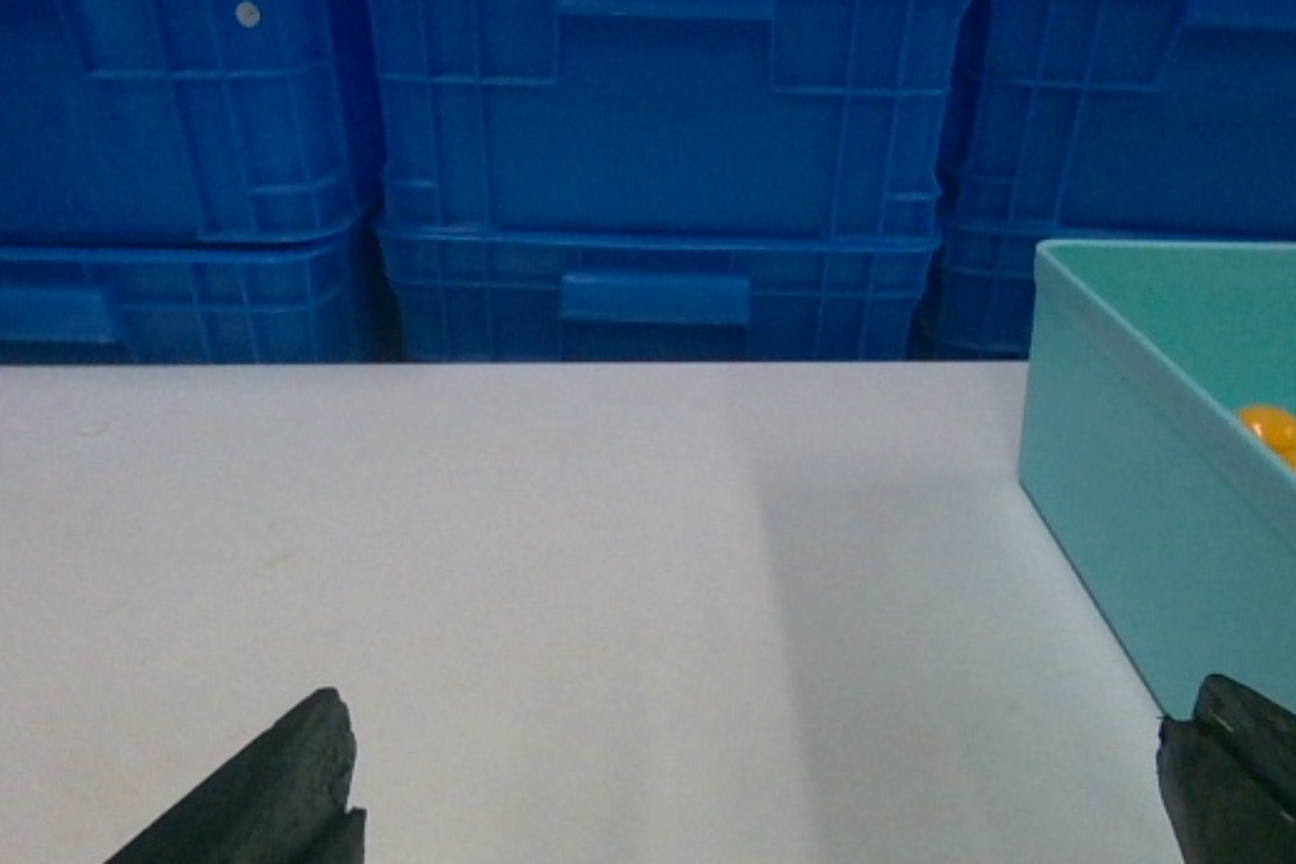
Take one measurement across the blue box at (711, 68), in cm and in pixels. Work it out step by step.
Physical size ≈ 28.3 cm
Edge pixels: (377, 62), (949, 73)
Apparent size = √((949 − 377)² + (73 − 62)²) = 572 px
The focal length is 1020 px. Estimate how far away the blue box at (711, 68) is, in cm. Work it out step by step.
Distance = focal length × physical size ÷ apparent size = 1020 × 28.3 ÷ 572 = 50.5 cm
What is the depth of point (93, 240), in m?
0.498
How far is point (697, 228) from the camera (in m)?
0.542
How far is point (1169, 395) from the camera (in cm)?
28.8
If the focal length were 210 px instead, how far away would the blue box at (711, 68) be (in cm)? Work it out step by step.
Distance = focal length × physical size ÷ apparent size = 210 × 28.3 ÷ 572 = 10.4 cm
